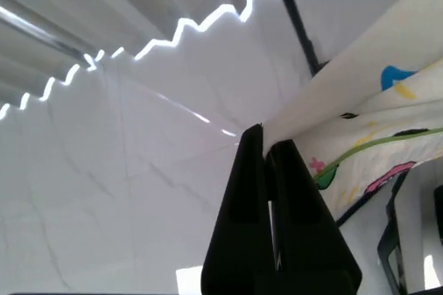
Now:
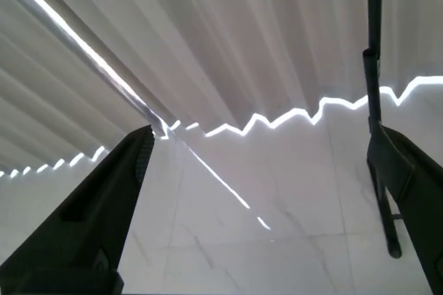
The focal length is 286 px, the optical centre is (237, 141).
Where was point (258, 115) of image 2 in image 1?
[184, 20]
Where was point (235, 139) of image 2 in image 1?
[167, 53]
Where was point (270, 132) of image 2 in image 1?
[201, 36]
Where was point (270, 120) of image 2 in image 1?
[198, 22]
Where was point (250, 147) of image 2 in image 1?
[185, 57]
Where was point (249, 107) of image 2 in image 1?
[171, 12]
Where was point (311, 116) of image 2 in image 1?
[239, 13]
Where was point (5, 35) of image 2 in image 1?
out of view
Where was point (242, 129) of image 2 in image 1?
[171, 39]
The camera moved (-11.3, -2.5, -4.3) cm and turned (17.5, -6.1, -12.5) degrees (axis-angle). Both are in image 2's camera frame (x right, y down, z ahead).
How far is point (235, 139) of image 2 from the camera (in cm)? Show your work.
Same point in image 1: (167, 53)
Lens distortion: small
Corrected for the turn = (167, 53) rotated by (-17.5, 6.1, 12.5) degrees = (211, 134)
Disparity in x = 211 − 235 = -24 px
Pixels from centre = 211 − 237 = -26 px
Depth = (focal length × move right − pixels from centre × move ahead) ÷ disparity = (286 × (-11.3) − (-26) × (-4.3)) ÷ (-24) = (-3231.8 − 111.8) ÷ (-24) = -3343.6 ÷ (-24) = 139.3 cm
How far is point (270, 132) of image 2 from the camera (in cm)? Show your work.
Same point in image 1: (201, 36)
Lens distortion: small
Corrected for the turn = (201, 36) rotated by (-17.5, 6.1, 12.5) degrees = (246, 126)
Disparity in x = 246 − 270 = -24 px
Pixels from centre = 246 − 237 = 9 px
Depth = (focal length × move right − pixels from centre × move ahead) ÷ disparity = (286 × (-11.3) − 9 × (-4.3)) ÷ (-24) = (-3231.8 − (-38.7)) ÷ (-24) = -3193.1 ÷ (-24) = 133.0 cm
